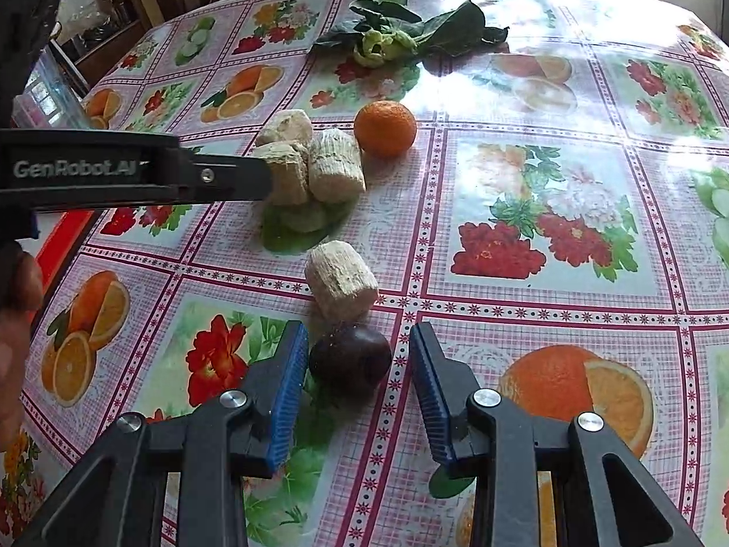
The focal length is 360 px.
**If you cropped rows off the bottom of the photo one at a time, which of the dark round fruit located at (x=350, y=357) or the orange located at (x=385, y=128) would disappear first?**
the dark round fruit

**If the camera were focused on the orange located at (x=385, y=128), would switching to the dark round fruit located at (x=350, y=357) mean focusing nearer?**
yes

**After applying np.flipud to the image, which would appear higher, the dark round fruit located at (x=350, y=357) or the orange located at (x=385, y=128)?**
the dark round fruit

